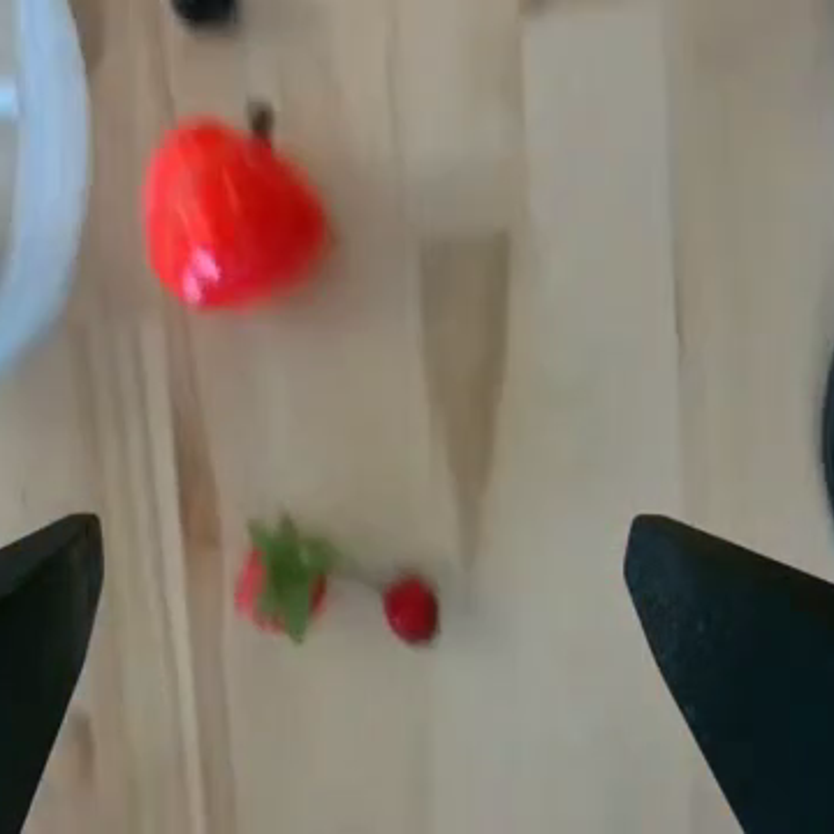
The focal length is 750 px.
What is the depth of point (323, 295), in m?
0.260
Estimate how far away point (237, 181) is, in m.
0.219
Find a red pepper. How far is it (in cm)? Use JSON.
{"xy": [232, 214], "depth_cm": 22.0}
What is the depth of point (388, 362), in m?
0.258
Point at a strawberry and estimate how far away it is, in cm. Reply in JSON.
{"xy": [288, 578], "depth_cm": 26.4}
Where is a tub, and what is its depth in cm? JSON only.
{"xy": [42, 209], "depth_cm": 27.8}
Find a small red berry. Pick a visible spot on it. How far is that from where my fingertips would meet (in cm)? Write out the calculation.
Where the fingertips would meet: at (383, 554), depth ≈ 11.0 cm
Small red berry: at (413, 608), depth ≈ 25.4 cm
Forward = object depth − fingertip depth = 25.4 − 11.0 = 14.4 cm
Right of the fingertips ≈ 2.3 cm
Down from the fingertips ≈ 4.3 cm
Straight-line distance = √(forward² + right² + down²) = √(14.4² + 2.3² + 4.3²) = 15.2 cm
